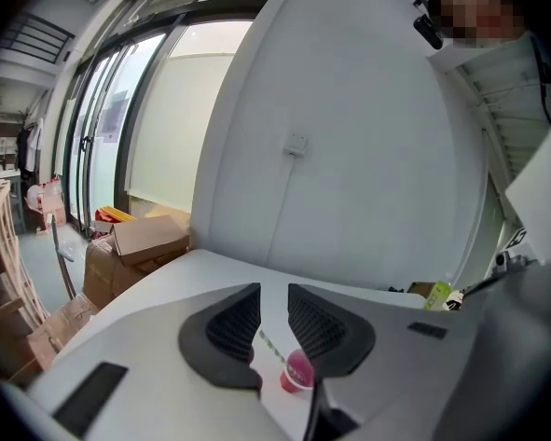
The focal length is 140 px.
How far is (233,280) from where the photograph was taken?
429 mm

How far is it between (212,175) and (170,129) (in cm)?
68.4

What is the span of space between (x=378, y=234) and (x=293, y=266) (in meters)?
0.45

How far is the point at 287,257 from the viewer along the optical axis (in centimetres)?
62.2

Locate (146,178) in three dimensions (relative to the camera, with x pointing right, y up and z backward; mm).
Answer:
(-952, 311, -799)

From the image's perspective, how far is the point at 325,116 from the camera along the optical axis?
0.48 m

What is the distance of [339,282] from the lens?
0.66 m

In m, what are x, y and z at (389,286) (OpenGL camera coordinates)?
(0.710, -0.415, -0.692)

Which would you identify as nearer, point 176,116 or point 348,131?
point 348,131

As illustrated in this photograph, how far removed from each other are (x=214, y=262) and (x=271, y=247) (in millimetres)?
245

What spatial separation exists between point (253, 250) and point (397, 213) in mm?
740

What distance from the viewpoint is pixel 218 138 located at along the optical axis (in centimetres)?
48.0

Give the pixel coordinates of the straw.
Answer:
(272, 346)

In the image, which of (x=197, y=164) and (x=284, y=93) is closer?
(x=284, y=93)

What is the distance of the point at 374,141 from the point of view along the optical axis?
1.653 ft

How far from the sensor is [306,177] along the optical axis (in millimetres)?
544

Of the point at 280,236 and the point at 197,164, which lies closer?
the point at 280,236

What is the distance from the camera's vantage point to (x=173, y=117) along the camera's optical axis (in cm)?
70.7
